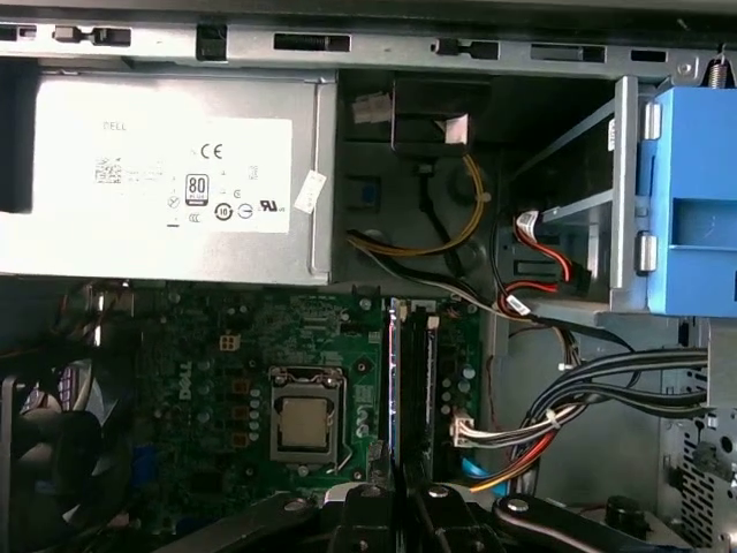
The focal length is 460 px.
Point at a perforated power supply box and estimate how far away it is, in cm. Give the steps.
Position in the image: (167, 175)
Edges: (165, 278), (168, 74)
Size in pixels = √((168 − 165)² + (278 − 74)²) = 204 px
Actual size ≈ 7.7 cm
Distance from the camera = focal length × actual size / size in pixels = 460 × 7.7 / 204 = 17.4 cm
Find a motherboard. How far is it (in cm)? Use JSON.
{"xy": [259, 402], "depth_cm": 31.1}
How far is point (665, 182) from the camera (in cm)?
16.1
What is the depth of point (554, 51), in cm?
16.2
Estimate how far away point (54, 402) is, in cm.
20.6
